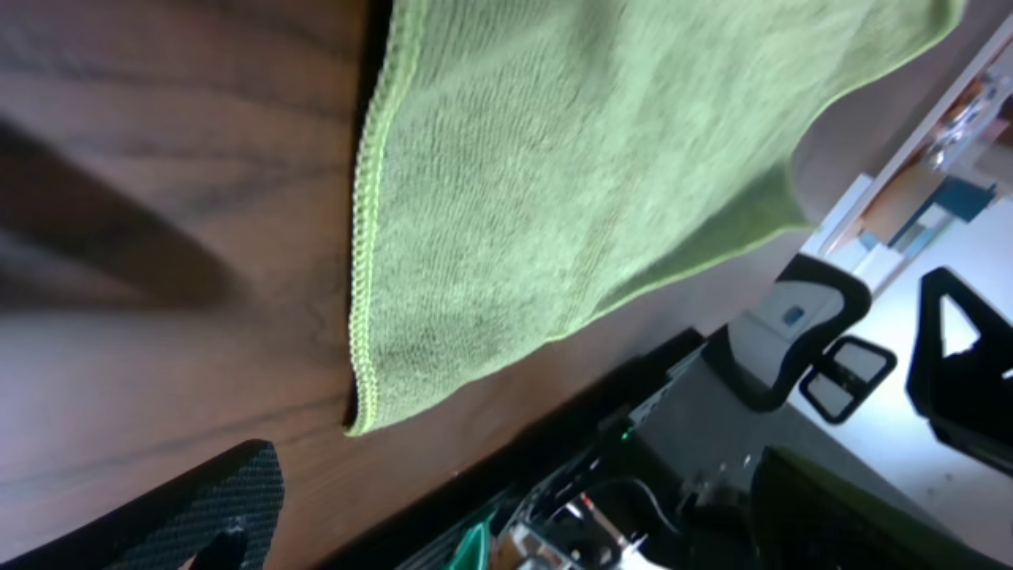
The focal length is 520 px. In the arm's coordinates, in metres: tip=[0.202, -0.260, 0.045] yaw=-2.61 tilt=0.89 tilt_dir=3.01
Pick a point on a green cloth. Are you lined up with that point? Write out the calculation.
Green cloth: at (586, 124)
Going straight down, the gripper lands at: (332, 281)
Gap right in the image ≈ 0.084 m
Gap up in the image ≈ 0.003 m
Image right, in the arm's axes = (cos(yaw), sin(yaw)) = (cos(-2.61), sin(-2.61)) = (-0.862, -0.507)
Image up, in the arm's axes = (-sin(yaw), cos(yaw)) = (0.507, -0.862)
Move = gap right × image right + gap up × image up = 0.084 × (-0.862, -0.507) + 0.003 × (0.507, -0.862) = (-0.071, -0.045) m
Goal = tip + move = (0.202, -0.260) + (-0.071, -0.045) = (0.131, -0.305) m
Distance to move = √((-0.071)² + (-0.045)²) = 0.084 m
Lined up (within 0.02 m)? 0.084 ≥ 0.02, so no
